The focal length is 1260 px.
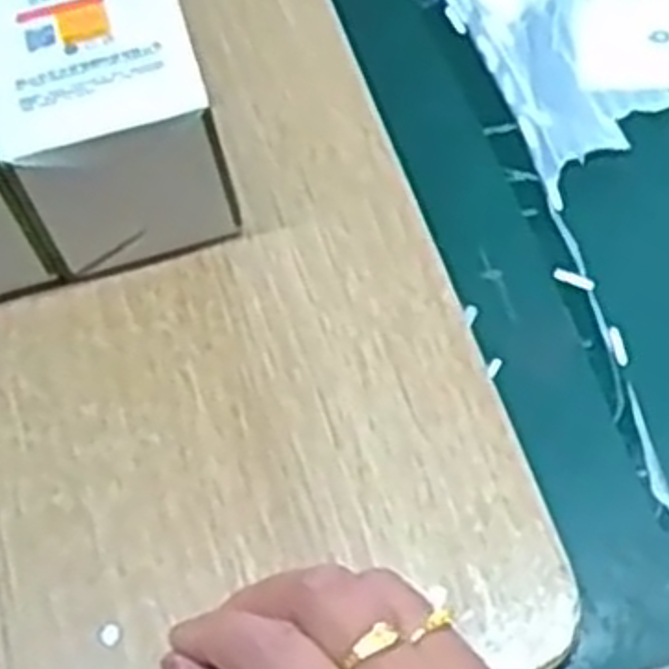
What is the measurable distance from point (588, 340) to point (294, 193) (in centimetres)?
12.2

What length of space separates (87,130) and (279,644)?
0.175m

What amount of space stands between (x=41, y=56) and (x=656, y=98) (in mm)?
237

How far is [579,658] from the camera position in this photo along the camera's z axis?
0.393 m

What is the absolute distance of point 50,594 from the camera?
0.406 meters

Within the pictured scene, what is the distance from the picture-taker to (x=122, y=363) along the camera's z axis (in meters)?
0.448

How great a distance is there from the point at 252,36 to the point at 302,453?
0.619 ft

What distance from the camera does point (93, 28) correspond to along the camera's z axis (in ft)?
1.420

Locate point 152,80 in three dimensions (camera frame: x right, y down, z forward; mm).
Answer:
(-58, -82, 422)

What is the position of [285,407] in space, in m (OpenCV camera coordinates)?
(-0.016, 0.025, 0.435)

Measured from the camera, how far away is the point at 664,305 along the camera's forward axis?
1.501 feet

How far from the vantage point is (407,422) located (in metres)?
0.428

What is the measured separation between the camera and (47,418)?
44.0 centimetres

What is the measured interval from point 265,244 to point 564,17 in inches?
6.53

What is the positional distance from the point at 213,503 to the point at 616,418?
5.61 inches

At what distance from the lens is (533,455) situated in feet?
1.418

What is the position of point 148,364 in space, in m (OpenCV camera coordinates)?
(-0.064, 0.011, 0.447)

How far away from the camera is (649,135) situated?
497 mm

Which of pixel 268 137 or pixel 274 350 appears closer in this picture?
pixel 274 350
